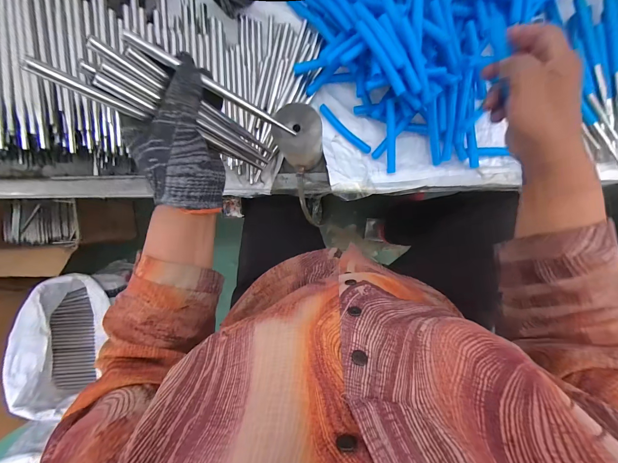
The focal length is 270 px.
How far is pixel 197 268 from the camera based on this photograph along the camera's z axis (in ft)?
0.949

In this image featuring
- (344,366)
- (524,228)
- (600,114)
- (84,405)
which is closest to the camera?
(344,366)

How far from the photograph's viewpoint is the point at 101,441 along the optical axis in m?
0.178

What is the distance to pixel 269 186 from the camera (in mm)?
428

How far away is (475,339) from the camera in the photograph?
0.221m

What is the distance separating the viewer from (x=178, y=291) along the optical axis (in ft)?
0.903

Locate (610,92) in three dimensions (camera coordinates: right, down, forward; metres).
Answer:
(0.411, -0.190, 0.368)

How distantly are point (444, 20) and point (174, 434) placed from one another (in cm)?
51.9

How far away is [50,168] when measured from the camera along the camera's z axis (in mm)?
500

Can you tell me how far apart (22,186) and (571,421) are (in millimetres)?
833

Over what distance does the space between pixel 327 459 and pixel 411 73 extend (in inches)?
16.01

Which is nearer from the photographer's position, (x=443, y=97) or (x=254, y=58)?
(x=443, y=97)

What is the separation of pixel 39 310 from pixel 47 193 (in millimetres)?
403

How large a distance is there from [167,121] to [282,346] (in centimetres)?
20.8

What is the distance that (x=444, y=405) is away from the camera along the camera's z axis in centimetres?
17.9

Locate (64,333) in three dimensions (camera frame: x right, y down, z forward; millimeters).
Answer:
(-728, 303, 803)

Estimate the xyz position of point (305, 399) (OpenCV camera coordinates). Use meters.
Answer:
(-0.002, 0.106, 0.171)

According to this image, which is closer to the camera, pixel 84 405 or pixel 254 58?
pixel 84 405

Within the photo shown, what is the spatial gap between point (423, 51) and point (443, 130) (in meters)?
0.110

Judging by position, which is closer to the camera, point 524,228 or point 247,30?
point 524,228

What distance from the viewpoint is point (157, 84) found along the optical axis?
23.5 centimetres

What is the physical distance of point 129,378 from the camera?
0.237 meters

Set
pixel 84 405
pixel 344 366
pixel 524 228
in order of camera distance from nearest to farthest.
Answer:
1. pixel 344 366
2. pixel 84 405
3. pixel 524 228
